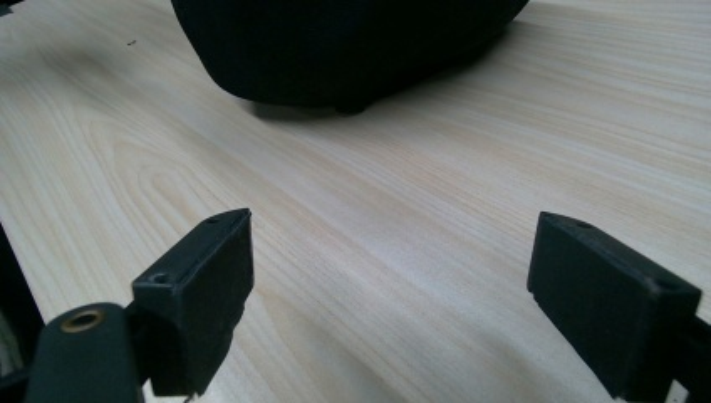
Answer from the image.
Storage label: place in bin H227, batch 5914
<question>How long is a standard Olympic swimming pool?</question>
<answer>50 meters</answer>
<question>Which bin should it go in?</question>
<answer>Bin H227</answer>
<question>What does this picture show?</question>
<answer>It shows an open black gripper over a pale wood-grain surface with a black object near the top edge.</answer>
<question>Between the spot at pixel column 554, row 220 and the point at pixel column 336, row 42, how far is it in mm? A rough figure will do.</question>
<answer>125mm.</answer>
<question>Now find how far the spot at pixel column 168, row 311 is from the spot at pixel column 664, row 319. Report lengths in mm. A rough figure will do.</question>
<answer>82mm.</answer>
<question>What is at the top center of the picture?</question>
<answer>It is a black object with a rounded lower edge, only partly in view.</answer>
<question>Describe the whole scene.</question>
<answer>A light wood-grain surface fills most of the view, with a dark, rounded object resting on it at the top. Two black gripper jaws reach in from the lower left and lower right, with an open gap between them.</answer>
